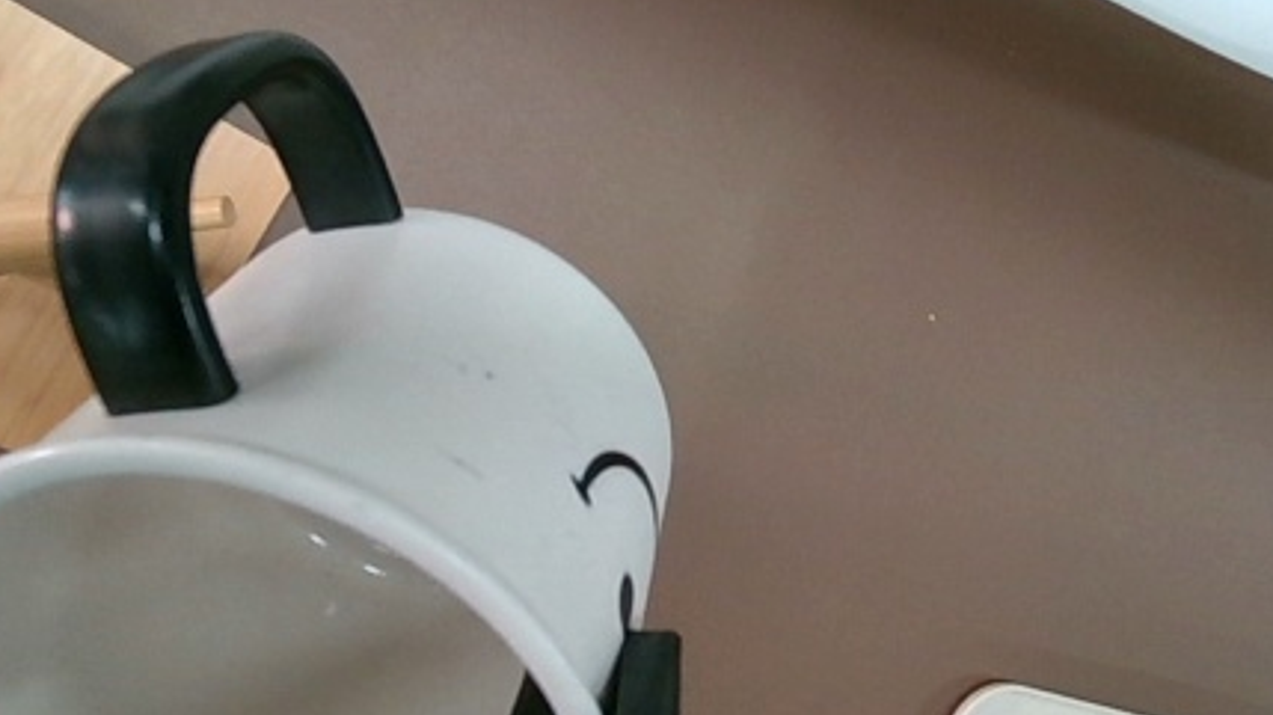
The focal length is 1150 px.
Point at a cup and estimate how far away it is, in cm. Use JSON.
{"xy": [292, 562], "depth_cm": 20.6}
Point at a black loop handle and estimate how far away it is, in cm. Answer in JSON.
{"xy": [120, 206], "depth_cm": 11.3}
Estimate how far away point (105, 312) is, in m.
0.116
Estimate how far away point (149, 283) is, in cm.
11.6
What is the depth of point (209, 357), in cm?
12.2
